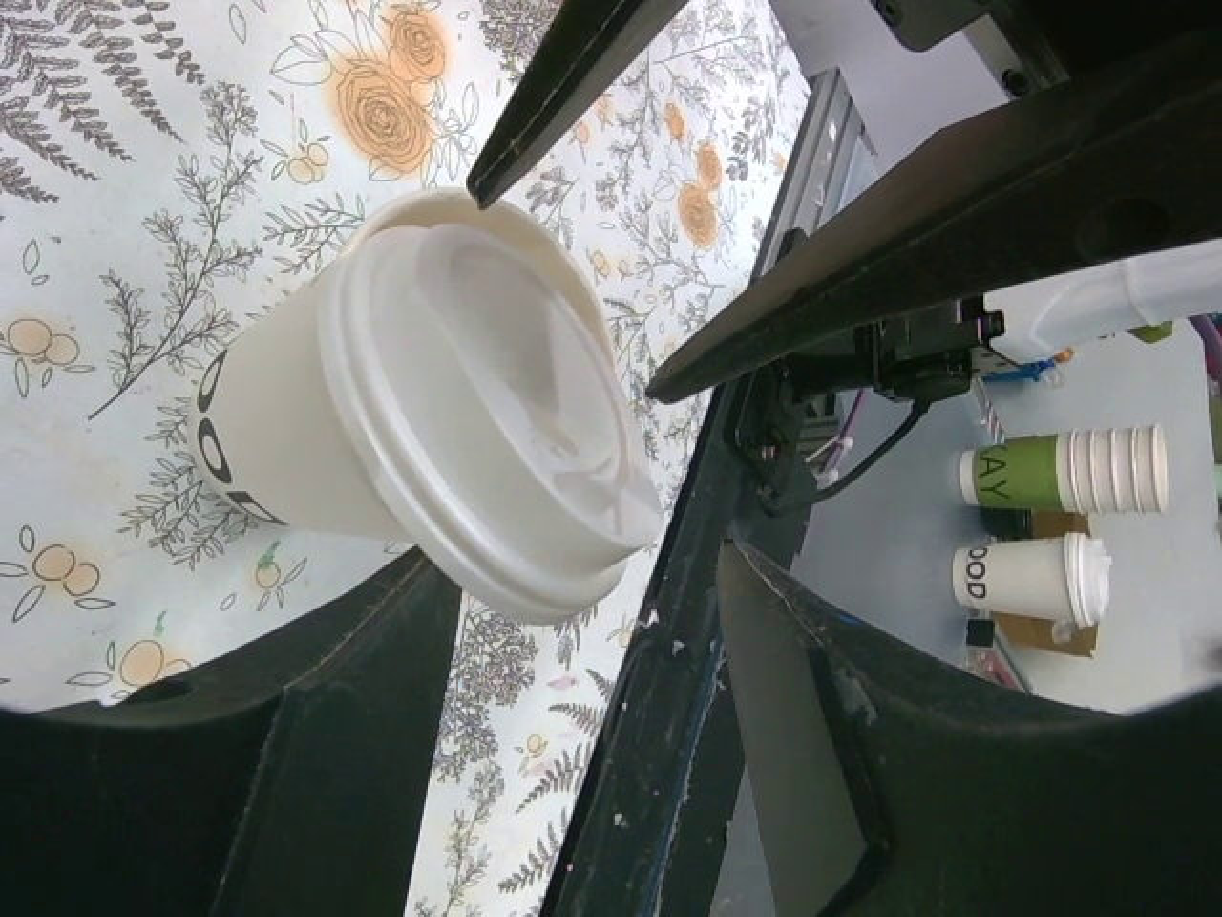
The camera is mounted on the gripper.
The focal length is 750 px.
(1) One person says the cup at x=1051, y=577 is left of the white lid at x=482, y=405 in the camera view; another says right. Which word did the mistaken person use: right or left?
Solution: left
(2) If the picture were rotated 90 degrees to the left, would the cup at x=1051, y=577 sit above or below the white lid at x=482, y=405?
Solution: above
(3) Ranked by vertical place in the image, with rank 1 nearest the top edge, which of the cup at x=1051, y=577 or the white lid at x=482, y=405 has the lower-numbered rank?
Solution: the white lid
